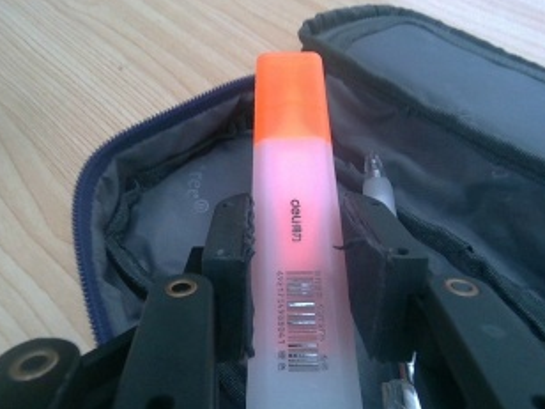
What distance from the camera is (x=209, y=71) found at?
22.7cm

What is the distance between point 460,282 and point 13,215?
0.191 meters

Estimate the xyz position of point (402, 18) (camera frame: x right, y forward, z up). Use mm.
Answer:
(73, 216, 104)

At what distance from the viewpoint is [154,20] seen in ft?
0.841

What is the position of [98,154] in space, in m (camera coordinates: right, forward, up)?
(-0.063, 0.137, 0.018)

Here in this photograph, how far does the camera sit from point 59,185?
0.187m

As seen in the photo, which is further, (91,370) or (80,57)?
(80,57)

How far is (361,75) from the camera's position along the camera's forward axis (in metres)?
0.164

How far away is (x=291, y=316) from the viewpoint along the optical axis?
0.276ft

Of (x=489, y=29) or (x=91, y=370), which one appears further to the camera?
(x=489, y=29)

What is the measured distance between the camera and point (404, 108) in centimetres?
16.0

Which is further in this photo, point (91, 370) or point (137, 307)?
point (137, 307)

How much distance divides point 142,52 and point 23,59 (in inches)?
3.04

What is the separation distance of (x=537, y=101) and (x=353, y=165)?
84 mm

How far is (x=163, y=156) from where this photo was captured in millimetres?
165

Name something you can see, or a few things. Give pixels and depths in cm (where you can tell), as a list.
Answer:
- clear pen (377, 186)
- orange highlighter (294, 211): 9.5 cm

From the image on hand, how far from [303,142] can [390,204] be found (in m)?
0.058

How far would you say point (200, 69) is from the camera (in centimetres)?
22.7
